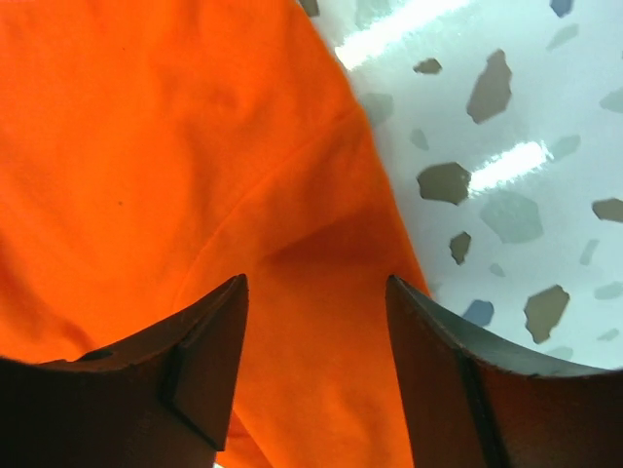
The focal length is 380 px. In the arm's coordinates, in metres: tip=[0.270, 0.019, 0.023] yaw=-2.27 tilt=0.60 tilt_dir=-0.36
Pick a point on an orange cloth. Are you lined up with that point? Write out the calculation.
Orange cloth: at (187, 148)
Spot straight below the gripper: (320, 276)
Error right in the image ~ -0.053 m
Error up in the image ~ 0.051 m
Image right, in the arm's axes = (cos(yaw), sin(yaw)) = (cos(-2.27), sin(-2.27)) = (-0.644, -0.765)
Image up, in the arm's axes = (-sin(yaw), cos(yaw)) = (0.765, -0.644)
Move = error right * image right + error up * image up = -0.053 * (-0.644, -0.765) + 0.051 * (0.765, -0.644) = (0.073, 0.008) m
New position = tip + move = (0.270, 0.019) + (0.073, 0.008) = (0.343, 0.027) m
Distance to move = sqrt(0.073**2 + 0.008**2) = 0.073 m
Lined up (within 0.02 m)? 0.073 >= 0.02, so no
